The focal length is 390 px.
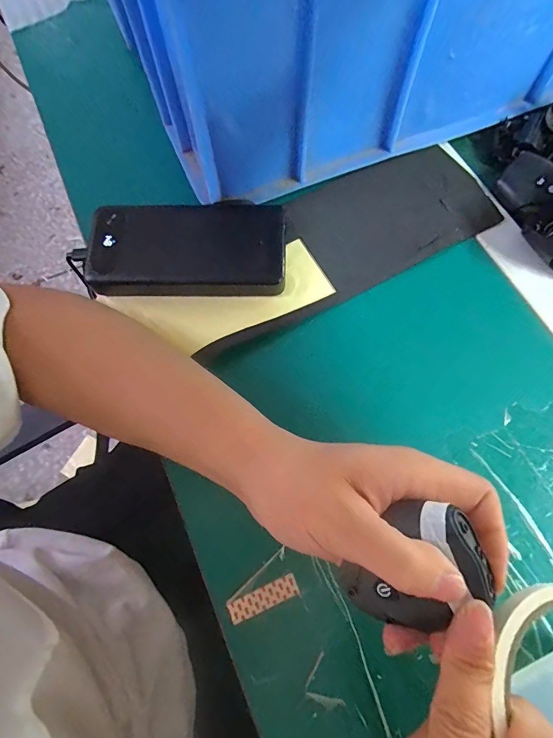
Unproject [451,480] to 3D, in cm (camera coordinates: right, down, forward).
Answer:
(8.1, 5.1, 18.2)

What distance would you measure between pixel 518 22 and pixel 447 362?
270 millimetres

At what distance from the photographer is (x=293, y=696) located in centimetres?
22.8

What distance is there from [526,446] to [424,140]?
28.3 centimetres

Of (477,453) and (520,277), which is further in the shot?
(520,277)

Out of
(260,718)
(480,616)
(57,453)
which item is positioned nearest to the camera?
(480,616)

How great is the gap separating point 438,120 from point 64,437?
110.3 centimetres

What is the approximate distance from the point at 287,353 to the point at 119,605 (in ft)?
1.008

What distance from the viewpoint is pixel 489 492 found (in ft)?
0.600

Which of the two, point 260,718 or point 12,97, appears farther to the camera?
point 12,97

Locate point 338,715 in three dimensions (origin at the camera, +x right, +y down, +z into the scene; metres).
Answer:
(0.035, 0.197, 0.224)

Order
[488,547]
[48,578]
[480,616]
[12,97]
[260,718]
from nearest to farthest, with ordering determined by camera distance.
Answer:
1. [480,616]
2. [488,547]
3. [260,718]
4. [48,578]
5. [12,97]

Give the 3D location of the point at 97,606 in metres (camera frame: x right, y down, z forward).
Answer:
(-0.174, 0.231, 0.383)

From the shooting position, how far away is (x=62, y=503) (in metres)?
0.481

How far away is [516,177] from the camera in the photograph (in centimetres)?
33.4

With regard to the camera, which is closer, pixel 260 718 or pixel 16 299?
pixel 260 718

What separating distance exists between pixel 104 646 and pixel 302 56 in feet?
1.582

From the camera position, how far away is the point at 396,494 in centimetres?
17.6

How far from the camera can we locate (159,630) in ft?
1.258

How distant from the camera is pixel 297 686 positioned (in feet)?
0.754

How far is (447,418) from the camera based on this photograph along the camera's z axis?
0.920ft

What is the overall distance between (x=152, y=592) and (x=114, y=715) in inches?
3.75

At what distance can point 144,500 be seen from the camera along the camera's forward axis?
1.470 feet
